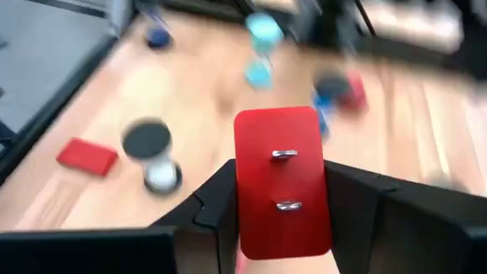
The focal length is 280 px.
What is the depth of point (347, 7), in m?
0.47
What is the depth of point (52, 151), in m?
0.36
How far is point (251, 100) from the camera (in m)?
0.44
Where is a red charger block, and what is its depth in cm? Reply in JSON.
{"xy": [83, 156], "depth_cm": 34.2}
